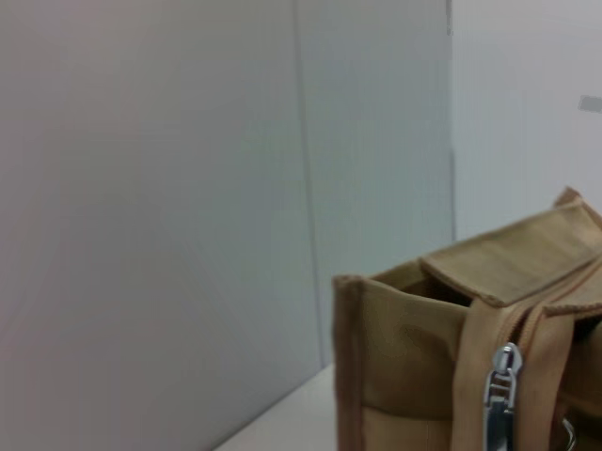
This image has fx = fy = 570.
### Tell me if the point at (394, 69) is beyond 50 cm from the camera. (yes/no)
Yes.

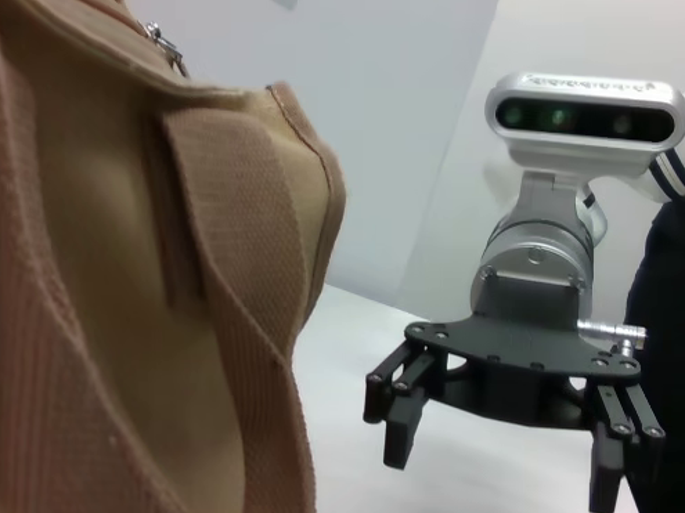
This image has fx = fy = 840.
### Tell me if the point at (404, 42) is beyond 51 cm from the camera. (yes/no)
Yes.

